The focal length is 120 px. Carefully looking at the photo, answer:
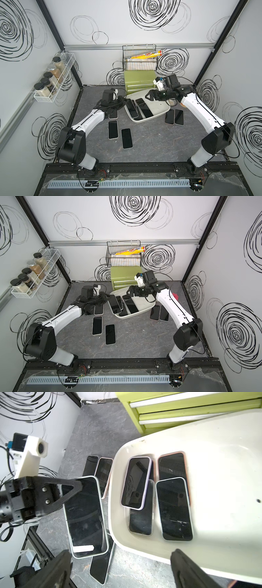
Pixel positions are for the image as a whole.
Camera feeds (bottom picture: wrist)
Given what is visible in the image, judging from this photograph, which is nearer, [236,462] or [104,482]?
[236,462]

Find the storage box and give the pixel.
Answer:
(228, 472)

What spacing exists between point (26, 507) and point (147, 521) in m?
0.270

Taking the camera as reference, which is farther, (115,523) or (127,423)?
(127,423)

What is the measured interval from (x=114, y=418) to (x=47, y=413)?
1.189ft

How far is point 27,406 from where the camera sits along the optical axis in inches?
19.15

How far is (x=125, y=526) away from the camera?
0.355 m

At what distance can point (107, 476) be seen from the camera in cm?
44.1

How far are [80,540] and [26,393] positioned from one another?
2.139 ft

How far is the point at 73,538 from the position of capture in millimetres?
231

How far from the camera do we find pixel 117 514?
0.346 meters

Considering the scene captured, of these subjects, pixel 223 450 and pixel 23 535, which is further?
pixel 23 535

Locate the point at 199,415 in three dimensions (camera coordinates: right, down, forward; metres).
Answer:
(0.154, -0.158, 0.275)

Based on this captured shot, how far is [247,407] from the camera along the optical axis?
23.6cm

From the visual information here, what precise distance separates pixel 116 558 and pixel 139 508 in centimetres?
17.9

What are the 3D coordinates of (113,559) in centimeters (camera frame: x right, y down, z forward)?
(-5.9, 21.6, 38.3)

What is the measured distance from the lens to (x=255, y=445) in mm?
282

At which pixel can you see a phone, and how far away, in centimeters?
[84, 515], 23.1 centimeters

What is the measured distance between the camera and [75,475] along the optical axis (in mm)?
540
